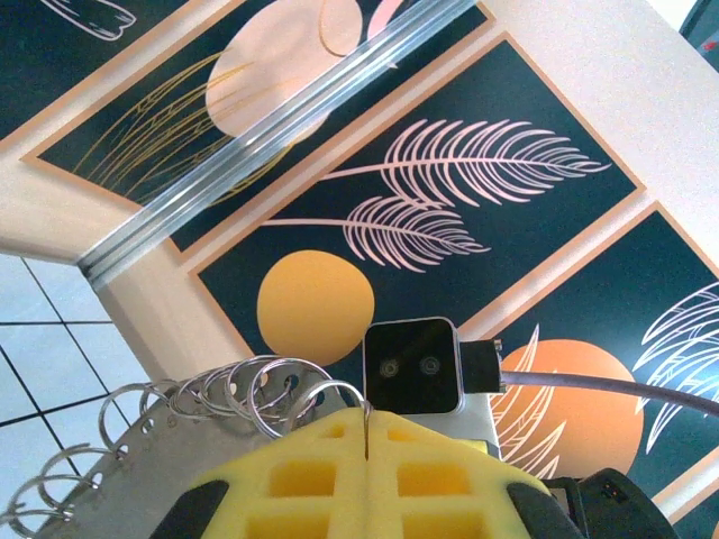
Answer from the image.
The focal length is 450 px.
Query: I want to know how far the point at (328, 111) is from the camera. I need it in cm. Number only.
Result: 69.8
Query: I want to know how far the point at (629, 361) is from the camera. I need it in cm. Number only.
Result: 63.6
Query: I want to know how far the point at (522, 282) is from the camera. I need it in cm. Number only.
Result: 65.7
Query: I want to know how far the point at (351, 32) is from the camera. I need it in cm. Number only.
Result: 62.7
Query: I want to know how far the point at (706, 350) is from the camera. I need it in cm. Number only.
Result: 63.0
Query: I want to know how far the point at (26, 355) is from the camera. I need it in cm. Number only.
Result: 42.7
